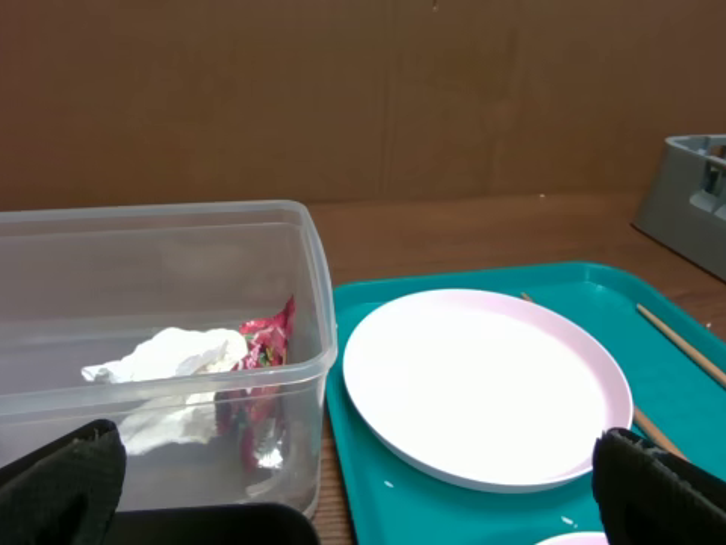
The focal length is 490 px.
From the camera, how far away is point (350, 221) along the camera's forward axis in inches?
22.75

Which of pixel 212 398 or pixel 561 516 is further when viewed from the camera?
pixel 561 516

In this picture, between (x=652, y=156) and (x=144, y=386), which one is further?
(x=652, y=156)

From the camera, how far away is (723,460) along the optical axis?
11.57 inches

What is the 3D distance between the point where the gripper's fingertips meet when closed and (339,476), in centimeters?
19.9

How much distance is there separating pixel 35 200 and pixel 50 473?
1.981 ft

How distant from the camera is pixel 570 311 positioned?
427 millimetres

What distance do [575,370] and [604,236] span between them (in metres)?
0.276

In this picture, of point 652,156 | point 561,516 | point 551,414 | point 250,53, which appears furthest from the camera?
point 652,156

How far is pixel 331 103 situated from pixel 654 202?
387 mm

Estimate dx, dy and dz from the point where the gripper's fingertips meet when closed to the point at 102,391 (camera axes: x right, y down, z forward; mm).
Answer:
(-101, 12, 95)

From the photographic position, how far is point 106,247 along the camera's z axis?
1.127 feet

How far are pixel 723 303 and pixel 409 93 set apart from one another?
1.272 ft

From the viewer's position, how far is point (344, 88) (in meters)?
0.558

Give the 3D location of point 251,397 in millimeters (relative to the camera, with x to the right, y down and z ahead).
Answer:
(-46, 52, 203)

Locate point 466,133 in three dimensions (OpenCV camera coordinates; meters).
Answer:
(0.129, -0.172, 0.612)

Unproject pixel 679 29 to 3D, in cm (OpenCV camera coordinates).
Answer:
(38.7, -29.7, 59.7)

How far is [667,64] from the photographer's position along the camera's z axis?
2.025 ft

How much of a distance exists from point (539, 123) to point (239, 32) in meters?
0.375

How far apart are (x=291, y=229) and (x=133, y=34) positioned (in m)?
0.317

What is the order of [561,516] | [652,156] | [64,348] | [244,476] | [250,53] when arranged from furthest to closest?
[652,156], [250,53], [64,348], [561,516], [244,476]

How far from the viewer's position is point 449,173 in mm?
635

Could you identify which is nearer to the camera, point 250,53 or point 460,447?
point 460,447

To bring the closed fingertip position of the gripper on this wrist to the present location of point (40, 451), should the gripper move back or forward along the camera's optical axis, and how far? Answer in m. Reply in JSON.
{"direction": "back", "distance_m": 0.018}

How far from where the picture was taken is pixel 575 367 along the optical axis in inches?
13.76

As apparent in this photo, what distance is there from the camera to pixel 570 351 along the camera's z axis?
1.182ft

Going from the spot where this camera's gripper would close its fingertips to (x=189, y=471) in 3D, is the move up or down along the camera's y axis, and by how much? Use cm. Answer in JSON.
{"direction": "down", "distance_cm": 5.5}
